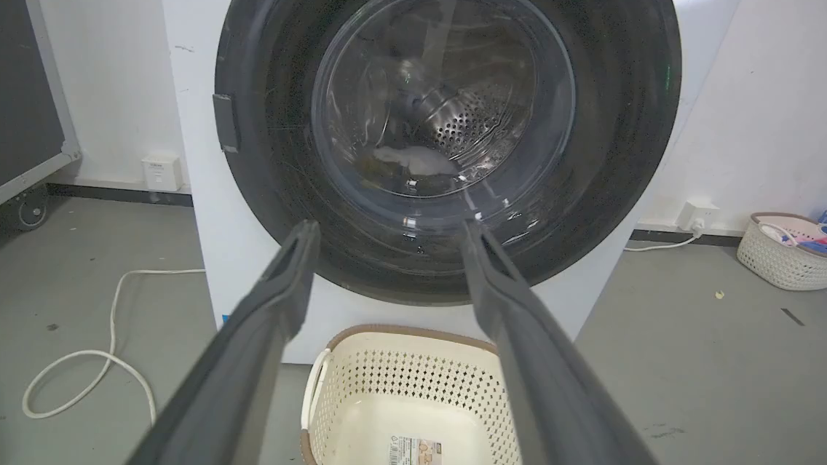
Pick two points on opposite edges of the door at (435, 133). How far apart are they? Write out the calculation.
Actual size ≈ 48.9 cm
Edge pixels: (217, 133), (671, 133)
Size in the image = 671 − 217 = 454 px
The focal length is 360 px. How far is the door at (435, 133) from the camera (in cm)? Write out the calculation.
Depth = focal length × actual size / size in the image = 360 × 48.9 / 454 = 38.8 cm
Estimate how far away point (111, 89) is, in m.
0.921
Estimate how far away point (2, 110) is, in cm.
74.9
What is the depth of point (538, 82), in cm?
42.0
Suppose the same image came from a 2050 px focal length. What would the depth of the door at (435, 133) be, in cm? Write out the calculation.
Depth = focal length × actual size / size in the image = 2050 × 48.9 / 454 = 220.8 cm
